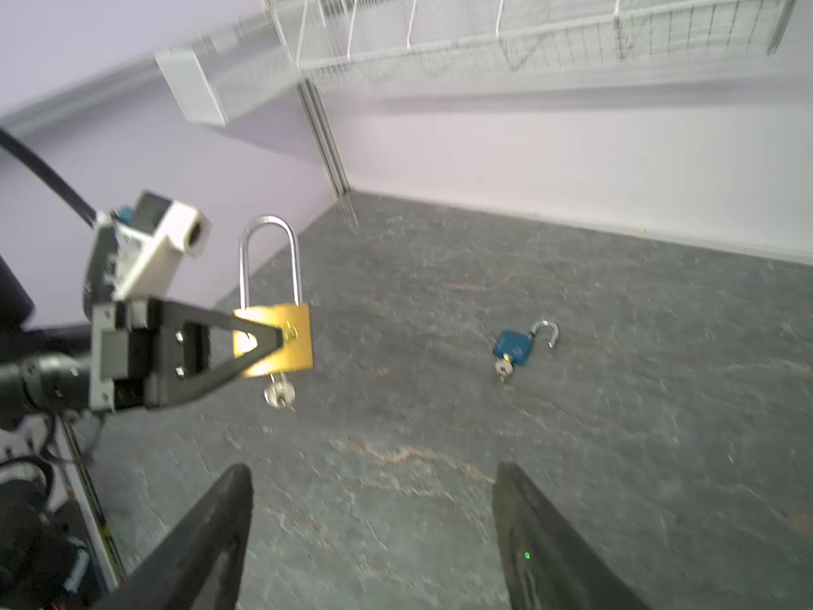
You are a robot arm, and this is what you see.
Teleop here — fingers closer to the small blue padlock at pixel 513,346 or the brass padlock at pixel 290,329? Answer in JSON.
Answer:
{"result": "brass padlock"}
